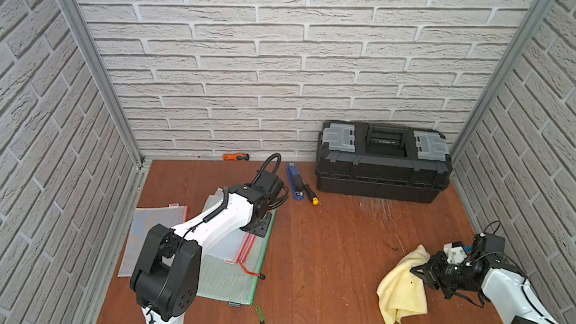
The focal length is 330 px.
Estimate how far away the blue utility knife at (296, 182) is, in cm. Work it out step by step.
Real size ≈ 14.4 cm
Endpoints: (291, 162), (302, 201)
Size in pixels = √((302 - 291)² + (201 - 162)²) = 41 px
Distance from the camera = focal length · real size / size in pixels = 330 · 14.4 / 41 = 115.9 cm
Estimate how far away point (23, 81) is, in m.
0.698
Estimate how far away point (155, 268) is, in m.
0.522
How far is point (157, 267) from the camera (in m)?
0.539
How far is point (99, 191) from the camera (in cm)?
101.3
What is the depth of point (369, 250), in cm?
99.9
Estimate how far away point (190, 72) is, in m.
1.003
